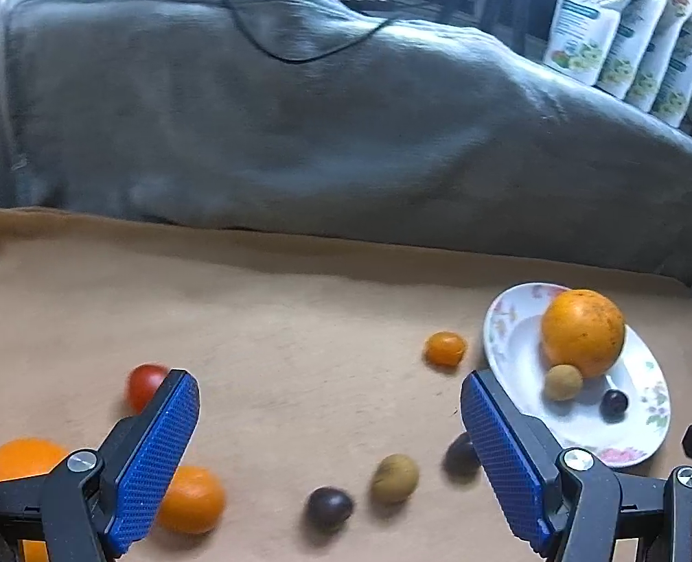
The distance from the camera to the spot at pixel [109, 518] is 2 inches.
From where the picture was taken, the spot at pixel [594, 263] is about 16 inches away.
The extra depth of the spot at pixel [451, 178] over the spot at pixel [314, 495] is 5 inches.
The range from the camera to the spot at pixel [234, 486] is 8 inches.
